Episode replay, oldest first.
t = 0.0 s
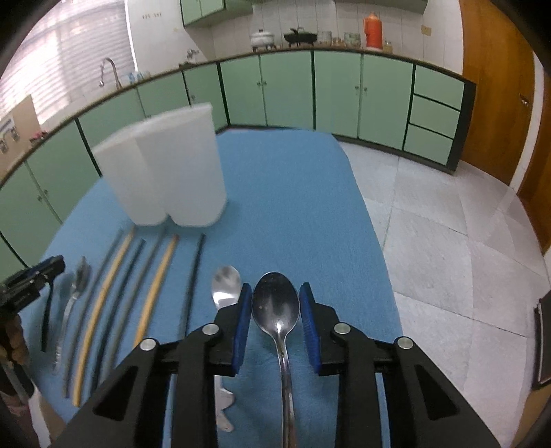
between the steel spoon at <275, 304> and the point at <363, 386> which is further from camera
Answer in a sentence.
It's the steel spoon at <275, 304>.

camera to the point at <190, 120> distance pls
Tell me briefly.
15.7 cm from the camera.

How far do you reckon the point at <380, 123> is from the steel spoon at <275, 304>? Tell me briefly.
Close to 162.4 cm.

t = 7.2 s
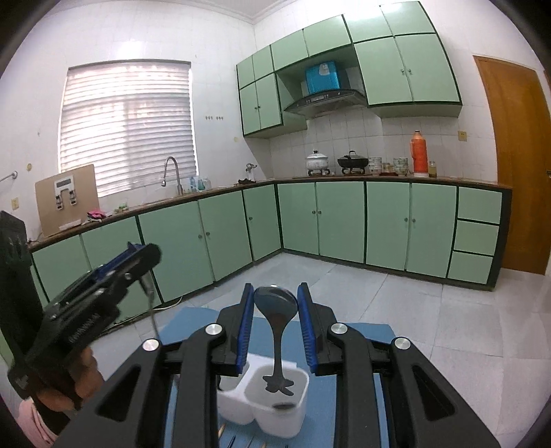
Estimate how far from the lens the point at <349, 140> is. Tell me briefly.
199.0 cm, roughly.

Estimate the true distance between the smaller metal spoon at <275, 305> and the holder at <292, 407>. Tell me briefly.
Somewhere around 16.2 cm.

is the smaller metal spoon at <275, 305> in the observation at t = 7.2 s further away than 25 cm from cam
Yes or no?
No.

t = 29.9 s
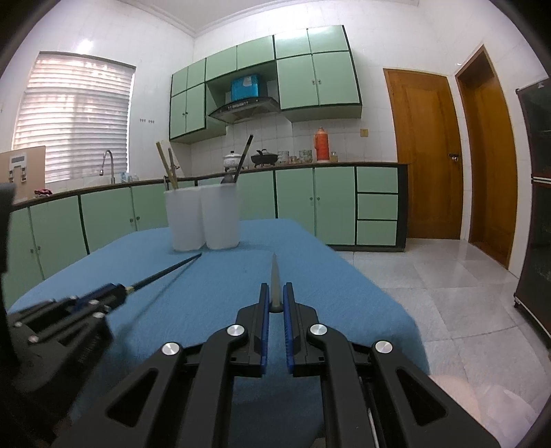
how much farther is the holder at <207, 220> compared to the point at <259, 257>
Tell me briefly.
Close to 5.3 cm.

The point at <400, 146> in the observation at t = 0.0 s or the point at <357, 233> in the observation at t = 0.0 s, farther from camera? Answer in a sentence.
I think the point at <400, 146> in the observation at t = 0.0 s.

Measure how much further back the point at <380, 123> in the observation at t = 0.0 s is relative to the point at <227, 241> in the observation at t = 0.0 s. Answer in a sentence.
The gap is 103.8 cm.

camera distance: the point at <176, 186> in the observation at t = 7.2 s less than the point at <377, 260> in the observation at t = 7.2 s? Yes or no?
No.

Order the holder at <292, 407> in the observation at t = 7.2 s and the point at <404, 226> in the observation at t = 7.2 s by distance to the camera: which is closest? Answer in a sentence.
The holder at <292, 407> in the observation at t = 7.2 s is in front.

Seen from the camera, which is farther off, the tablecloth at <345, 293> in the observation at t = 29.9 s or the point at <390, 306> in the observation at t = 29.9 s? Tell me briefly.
the tablecloth at <345, 293> in the observation at t = 29.9 s

